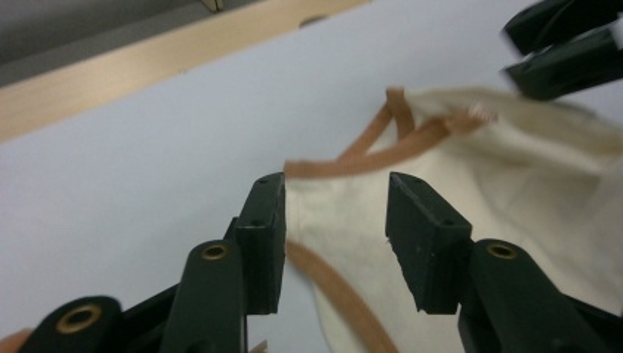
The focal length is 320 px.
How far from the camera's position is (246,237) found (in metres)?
0.07

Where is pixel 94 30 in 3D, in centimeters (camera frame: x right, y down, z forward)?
(-99.7, -67.8, 145.9)

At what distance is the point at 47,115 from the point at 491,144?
1.136 feet

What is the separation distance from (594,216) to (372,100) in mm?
159

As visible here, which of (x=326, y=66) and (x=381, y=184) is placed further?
(x=326, y=66)

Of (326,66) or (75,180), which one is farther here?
(326,66)

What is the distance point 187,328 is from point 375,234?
149 mm

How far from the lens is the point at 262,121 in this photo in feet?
0.78

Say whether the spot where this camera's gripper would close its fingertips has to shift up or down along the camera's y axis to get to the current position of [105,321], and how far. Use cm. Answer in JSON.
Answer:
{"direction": "down", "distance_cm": 1.7}

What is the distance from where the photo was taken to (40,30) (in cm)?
145.8

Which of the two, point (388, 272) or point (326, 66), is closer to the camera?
point (388, 272)

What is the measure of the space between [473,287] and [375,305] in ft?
0.35

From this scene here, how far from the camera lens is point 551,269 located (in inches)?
6.91

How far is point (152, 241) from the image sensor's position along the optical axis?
0.18m

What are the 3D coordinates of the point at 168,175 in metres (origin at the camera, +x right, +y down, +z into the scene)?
(-0.094, -0.001, 0.209)

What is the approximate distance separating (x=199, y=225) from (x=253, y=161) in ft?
0.18

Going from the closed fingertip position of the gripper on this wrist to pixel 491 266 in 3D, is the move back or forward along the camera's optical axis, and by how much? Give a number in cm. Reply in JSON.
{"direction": "back", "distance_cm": 5.0}

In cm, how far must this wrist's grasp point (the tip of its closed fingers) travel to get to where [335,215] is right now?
8.2

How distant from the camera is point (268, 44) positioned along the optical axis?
0.947 ft

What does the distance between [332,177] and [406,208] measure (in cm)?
12.2

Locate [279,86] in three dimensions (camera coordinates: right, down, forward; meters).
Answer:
(-0.025, -0.074, 0.258)

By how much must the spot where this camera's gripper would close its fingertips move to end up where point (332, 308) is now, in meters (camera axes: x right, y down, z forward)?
(0.002, 0.060, 0.050)

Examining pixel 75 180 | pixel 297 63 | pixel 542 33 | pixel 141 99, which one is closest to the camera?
pixel 542 33

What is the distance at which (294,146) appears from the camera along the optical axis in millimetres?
223

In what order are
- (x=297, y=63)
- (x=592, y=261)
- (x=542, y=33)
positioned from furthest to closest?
(x=297, y=63), (x=592, y=261), (x=542, y=33)

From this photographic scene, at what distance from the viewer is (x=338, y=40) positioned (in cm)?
29.3

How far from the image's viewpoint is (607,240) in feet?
0.60
